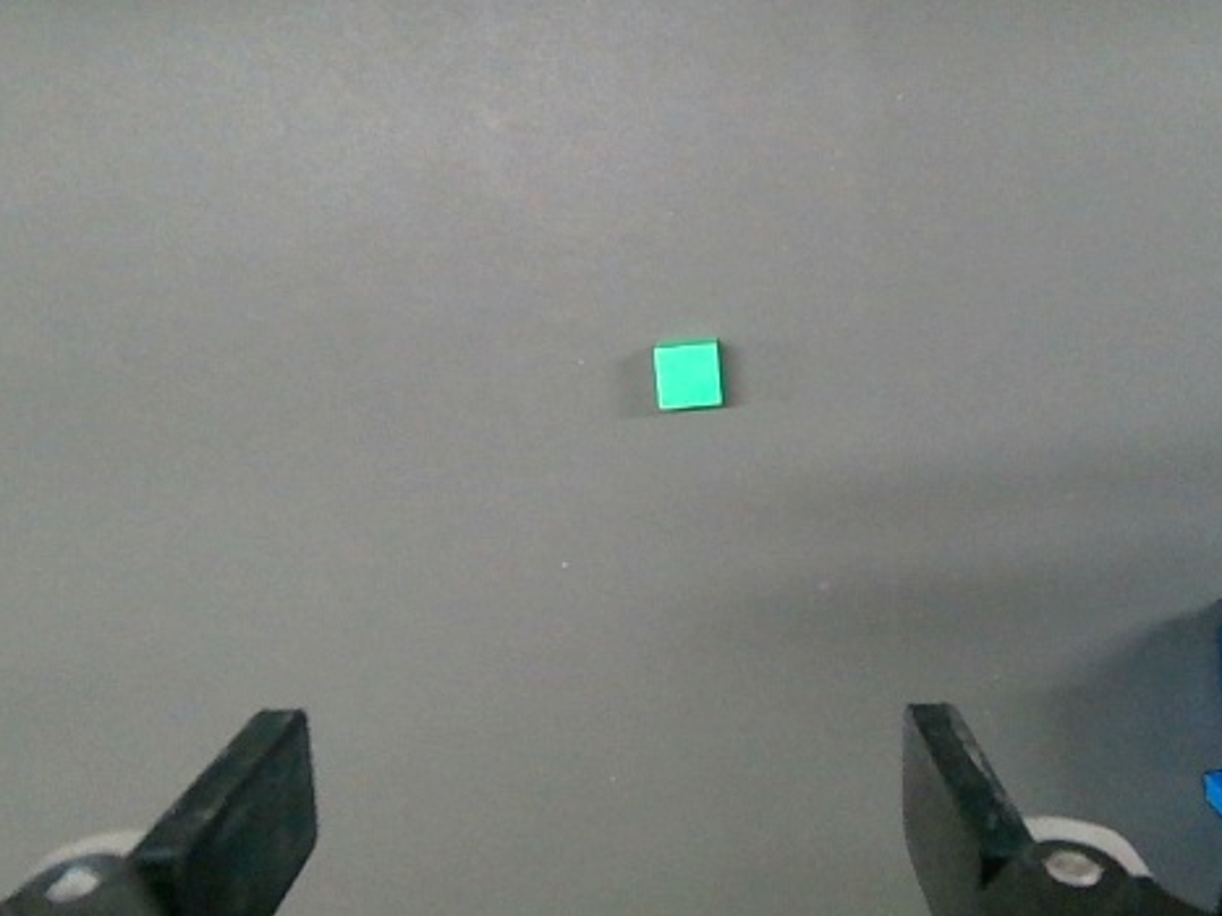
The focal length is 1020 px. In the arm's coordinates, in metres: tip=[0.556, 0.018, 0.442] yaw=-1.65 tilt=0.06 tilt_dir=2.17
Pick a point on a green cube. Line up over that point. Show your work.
Green cube: pixel (686, 365)
Where the gripper would land: (690, 408)
Offset right in the picture ~ -0.002 m
Offset up in the picture ~ 0.025 m
Picture right, in the arm's axes = (cos(yaw), sin(yaw)) = (cos(-1.65), sin(-1.65)) = (-0.079, -0.997)
Picture up, in the arm's axes = (-sin(yaw), cos(yaw)) = (0.997, -0.079)
Move = offset right * picture right + offset up * picture up = -0.002 * (-0.079, -0.997) + 0.025 * (0.997, -0.079) = (0.025, 0.000) m
Goal = tip + move = (0.556, 0.018) + (0.025, 0.000) = (0.581, 0.018) m
Distance to move = sqrt(0.025**2 + 0.000**2) = 0.025 m
Lined up before moving (within 0.02 m)? 0.025 >= 0.02, so no
